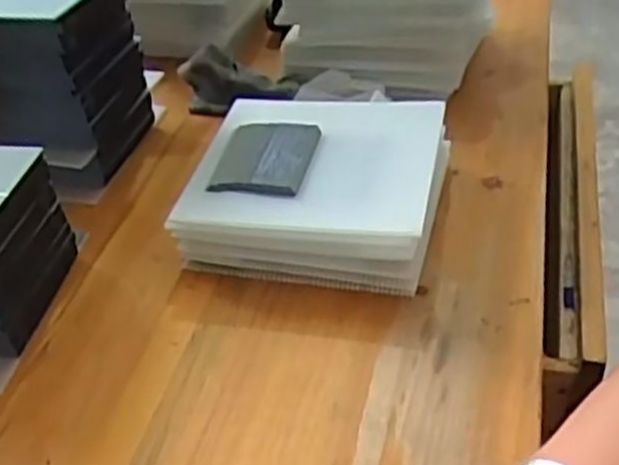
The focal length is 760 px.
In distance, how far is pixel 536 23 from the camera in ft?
2.508

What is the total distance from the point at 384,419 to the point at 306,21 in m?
0.375

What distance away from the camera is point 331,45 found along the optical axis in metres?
0.664

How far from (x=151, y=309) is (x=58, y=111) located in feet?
0.593

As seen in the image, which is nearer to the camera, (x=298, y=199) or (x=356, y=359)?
(x=356, y=359)

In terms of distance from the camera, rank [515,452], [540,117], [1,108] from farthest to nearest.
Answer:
1. [540,117]
2. [1,108]
3. [515,452]

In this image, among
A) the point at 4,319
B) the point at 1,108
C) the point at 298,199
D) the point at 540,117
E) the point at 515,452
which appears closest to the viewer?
the point at 515,452

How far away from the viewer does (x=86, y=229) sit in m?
0.558

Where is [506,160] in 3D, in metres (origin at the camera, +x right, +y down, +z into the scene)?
(0.145, -0.053, 0.590)

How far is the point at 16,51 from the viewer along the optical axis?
21.29 inches

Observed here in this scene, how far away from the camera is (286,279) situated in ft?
1.644

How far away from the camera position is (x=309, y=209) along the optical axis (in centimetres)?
50.1

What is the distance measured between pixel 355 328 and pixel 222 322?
8.4 centimetres

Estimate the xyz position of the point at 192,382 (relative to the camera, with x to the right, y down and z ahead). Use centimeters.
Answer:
(-7.0, 8.9, 44.1)

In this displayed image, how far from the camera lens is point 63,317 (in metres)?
0.488

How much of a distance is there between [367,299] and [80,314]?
0.190 meters

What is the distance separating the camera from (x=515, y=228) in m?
0.533

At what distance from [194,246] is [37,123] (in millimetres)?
180

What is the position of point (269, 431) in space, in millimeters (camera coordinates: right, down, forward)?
(-22, 110, 413)

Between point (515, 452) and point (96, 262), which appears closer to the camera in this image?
point (515, 452)

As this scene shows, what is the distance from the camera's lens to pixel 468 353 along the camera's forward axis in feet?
1.471

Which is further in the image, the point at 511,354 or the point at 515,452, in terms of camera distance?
the point at 511,354

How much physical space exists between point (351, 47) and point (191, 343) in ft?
1.052
